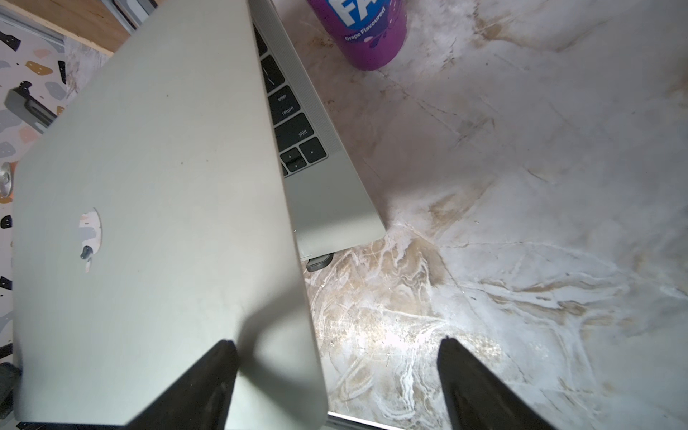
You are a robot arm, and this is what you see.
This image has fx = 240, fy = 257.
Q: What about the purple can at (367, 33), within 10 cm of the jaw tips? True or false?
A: false
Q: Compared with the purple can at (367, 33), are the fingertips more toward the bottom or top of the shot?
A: bottom
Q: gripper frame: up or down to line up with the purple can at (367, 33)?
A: up
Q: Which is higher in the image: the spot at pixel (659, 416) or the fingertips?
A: the fingertips
